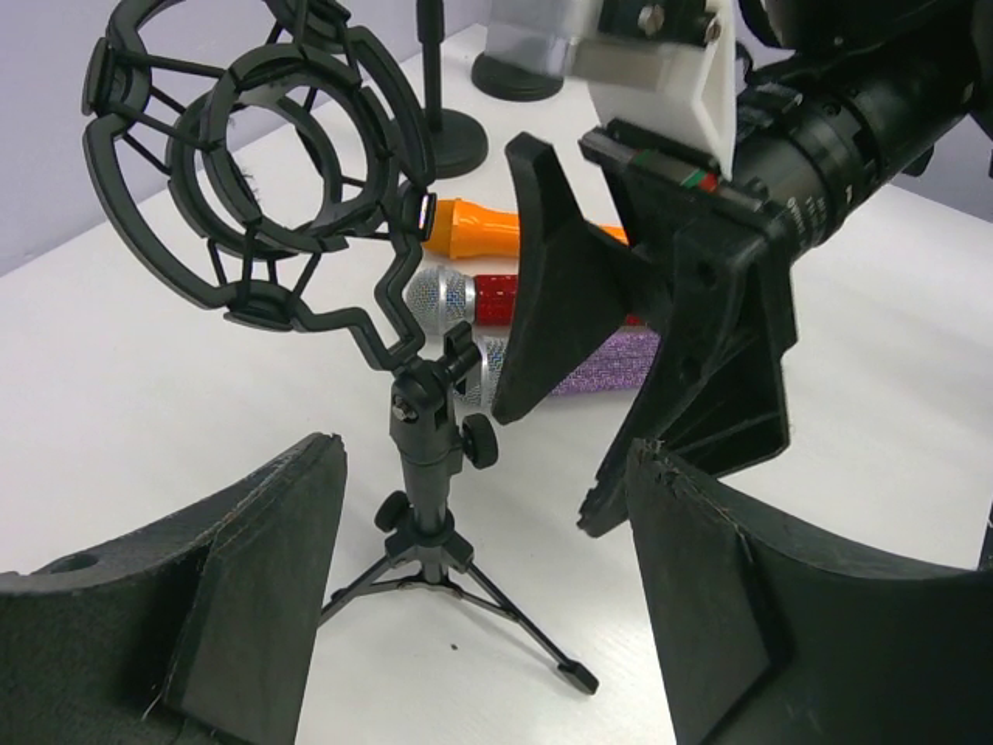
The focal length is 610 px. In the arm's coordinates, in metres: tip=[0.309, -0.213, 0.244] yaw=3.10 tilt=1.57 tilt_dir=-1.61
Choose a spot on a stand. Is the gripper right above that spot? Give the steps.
Stand: pixel (415, 516)
Where the gripper would land: (479, 681)
Error right in the picture ≈ -0.030 m
Error up in the picture ≈ 0.048 m
Picture right, in the arm's axes = (cos(yaw), sin(yaw)) = (cos(3.10), sin(3.10)) = (-0.999, 0.042)
Picture up, in the arm's axes = (-sin(yaw), cos(yaw)) = (-0.042, -0.999)
Move = error right * picture right + error up * picture up = -0.030 * (-0.999, 0.042) + 0.048 * (-0.042, -0.999) = (0.028, -0.049) m
New position = tip + move = (0.309, -0.213) + (0.028, -0.049) = (0.337, -0.262) m
Distance to move = sqrt(0.028^2 + (-0.049)^2) = 0.056 m
Lined up (within 0.02 m)? 0.056 >= 0.02, so no
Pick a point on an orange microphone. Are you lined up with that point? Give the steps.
Orange microphone: pixel (470, 232)
Where the gripper would land: (479, 681)
Error right in the picture ≈ -0.011 m
Error up in the picture ≈ 0.324 m
Picture right, in the arm's axes = (cos(yaw), sin(yaw)) = (cos(3.10), sin(3.10)) = (-0.999, 0.042)
Picture up, in the arm's axes = (-sin(yaw), cos(yaw)) = (-0.042, -0.999)
Move = error right * picture right + error up * picture up = -0.011 * (-0.999, 0.042) + 0.324 * (-0.042, -0.999) = (-0.003, -0.324) m
New position = tip + move = (0.309, -0.213) + (-0.003, -0.324) = (0.306, -0.537) m
Distance to move = sqrt((-0.003)^2 + (-0.324)^2) = 0.324 m
Lined up (within 0.02 m)? 0.324 >= 0.02, so no
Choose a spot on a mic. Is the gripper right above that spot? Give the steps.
Mic: pixel (618, 365)
Where the gripper would land: (479, 681)
Error right in the picture ≈ 0.094 m
Error up in the picture ≈ 0.195 m
Picture right, in the arm's axes = (cos(yaw), sin(yaw)) = (cos(3.10), sin(3.10)) = (-0.999, 0.042)
Picture up, in the arm's axes = (-sin(yaw), cos(yaw)) = (-0.042, -0.999)
Move = error right * picture right + error up * picture up = 0.094 * (-0.999, 0.042) + 0.195 * (-0.042, -0.999) = (-0.102, -0.191) m
New position = tip + move = (0.309, -0.213) + (-0.102, -0.191) = (0.207, -0.404) m
Distance to move = sqrt((-0.102)^2 + (-0.191)^2) = 0.217 m
Lined up (within 0.02 m)? 0.217 >= 0.02, so no
